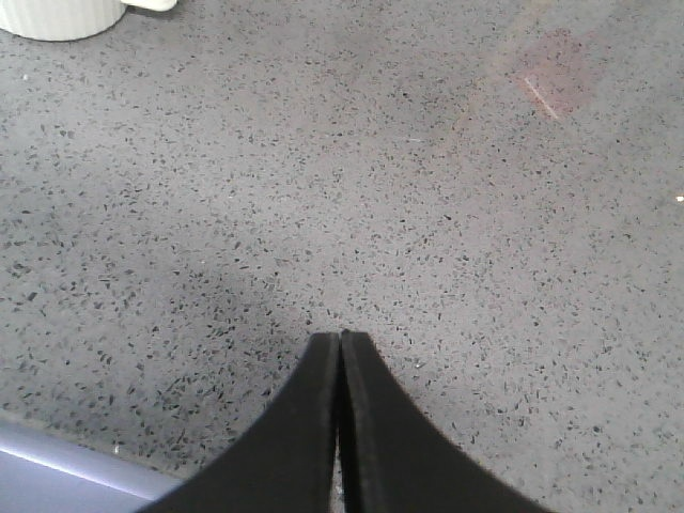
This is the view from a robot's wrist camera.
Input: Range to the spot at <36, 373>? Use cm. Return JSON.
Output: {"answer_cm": 19.4}
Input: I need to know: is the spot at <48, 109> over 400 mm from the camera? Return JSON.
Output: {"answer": false}
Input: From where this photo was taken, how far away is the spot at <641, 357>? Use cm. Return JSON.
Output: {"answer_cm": 26.4}
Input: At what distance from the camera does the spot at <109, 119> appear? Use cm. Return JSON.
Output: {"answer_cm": 25.3}
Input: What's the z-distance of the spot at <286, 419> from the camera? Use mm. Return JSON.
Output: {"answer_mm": 79}
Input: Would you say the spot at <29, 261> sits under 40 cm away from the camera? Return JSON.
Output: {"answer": true}
